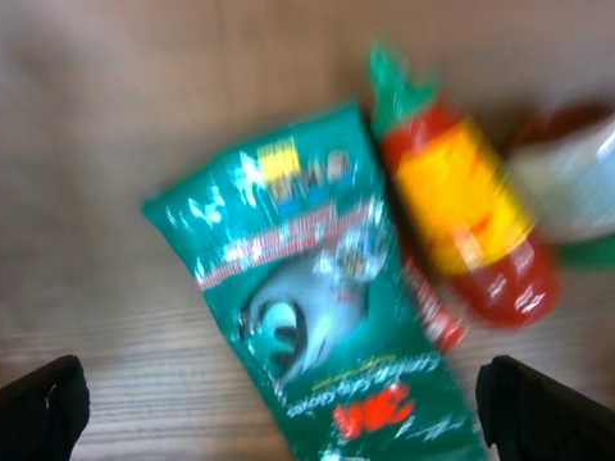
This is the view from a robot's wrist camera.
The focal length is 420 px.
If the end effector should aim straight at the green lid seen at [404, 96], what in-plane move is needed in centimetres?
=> 6.4 centimetres right, then 3.8 centimetres up
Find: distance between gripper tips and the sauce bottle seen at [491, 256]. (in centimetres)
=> 17.8 centimetres
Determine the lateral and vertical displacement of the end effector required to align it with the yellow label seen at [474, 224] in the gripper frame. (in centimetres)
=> 10.3 centimetres right, then 2.6 centimetres down
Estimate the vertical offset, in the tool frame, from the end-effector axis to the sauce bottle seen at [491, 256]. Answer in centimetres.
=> 4.2 centimetres down
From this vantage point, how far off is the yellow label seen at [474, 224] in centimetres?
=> 22.9 centimetres
